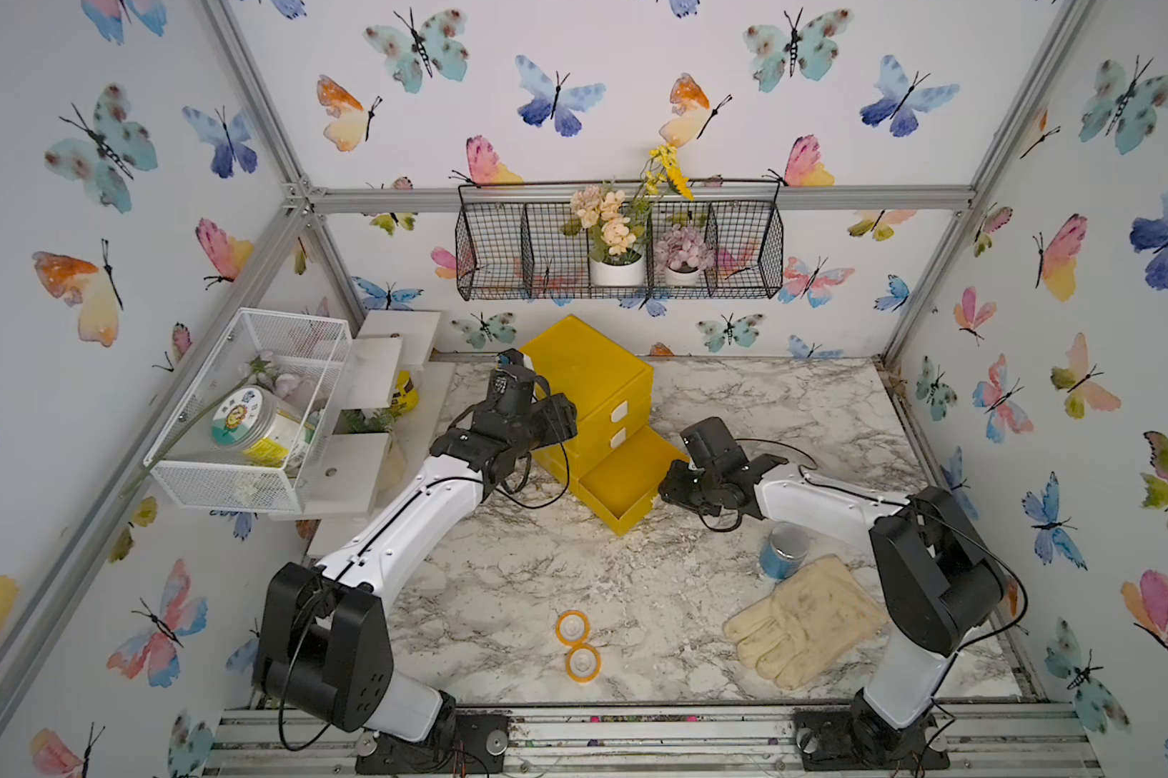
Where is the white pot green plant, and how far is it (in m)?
(350, 421), 0.966 m
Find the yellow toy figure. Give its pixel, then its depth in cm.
(405, 394), 108.1 cm
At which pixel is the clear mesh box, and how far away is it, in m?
(288, 372), 0.762 m
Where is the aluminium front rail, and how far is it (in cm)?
(727, 739), 76.9 cm
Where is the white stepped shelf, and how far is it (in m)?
(391, 412), 0.968 m
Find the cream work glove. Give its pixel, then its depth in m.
(786, 633), 0.847 m
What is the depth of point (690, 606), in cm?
88.2
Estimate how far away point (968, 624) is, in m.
0.485
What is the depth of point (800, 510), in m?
0.612
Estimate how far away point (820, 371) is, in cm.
121.6
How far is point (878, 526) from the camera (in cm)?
50.8
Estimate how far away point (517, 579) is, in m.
0.913
